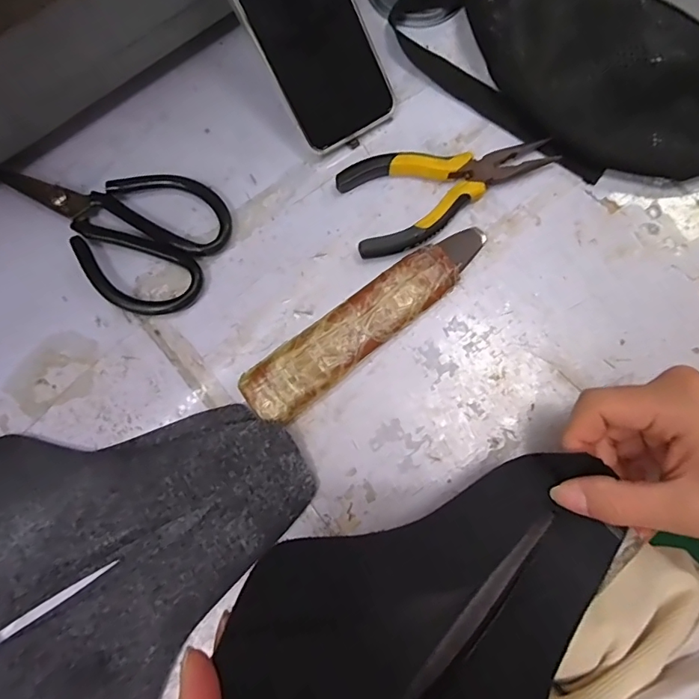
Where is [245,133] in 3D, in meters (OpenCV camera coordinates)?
(-0.078, -0.163, 0.352)

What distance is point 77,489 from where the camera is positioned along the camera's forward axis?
29.8 cm

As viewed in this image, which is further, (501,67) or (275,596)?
(501,67)

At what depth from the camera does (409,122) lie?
351mm

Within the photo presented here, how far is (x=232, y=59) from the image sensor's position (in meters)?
0.362

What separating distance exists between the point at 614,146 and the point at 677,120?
44 mm

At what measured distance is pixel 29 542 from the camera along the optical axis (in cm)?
29.1

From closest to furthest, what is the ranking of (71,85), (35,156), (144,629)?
(144,629) → (71,85) → (35,156)

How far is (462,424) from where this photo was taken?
1.012 ft

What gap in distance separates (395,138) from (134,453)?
0.930ft

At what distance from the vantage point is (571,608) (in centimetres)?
26.1

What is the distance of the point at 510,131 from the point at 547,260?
0.343ft

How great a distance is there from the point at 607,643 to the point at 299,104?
468 mm

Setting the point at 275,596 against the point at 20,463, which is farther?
the point at 20,463

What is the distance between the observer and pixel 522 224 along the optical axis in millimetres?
333

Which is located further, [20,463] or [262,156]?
[262,156]

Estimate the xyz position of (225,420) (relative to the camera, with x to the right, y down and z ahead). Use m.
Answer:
(-0.078, 0.045, 0.307)

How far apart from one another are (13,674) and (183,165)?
1.069 feet

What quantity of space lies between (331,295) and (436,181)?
0.116 metres

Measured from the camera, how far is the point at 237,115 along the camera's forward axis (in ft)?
1.166

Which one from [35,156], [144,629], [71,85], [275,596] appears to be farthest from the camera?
[35,156]

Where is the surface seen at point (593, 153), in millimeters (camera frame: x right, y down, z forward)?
(177, -142, 330)

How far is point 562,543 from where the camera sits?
27.1 centimetres
